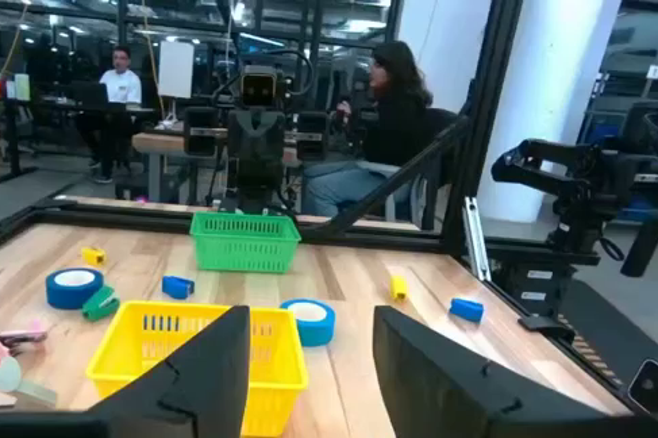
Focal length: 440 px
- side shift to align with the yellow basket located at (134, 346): 13.3 cm to the left
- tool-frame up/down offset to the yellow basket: 15.6 cm down
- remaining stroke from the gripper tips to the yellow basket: 23.1 cm
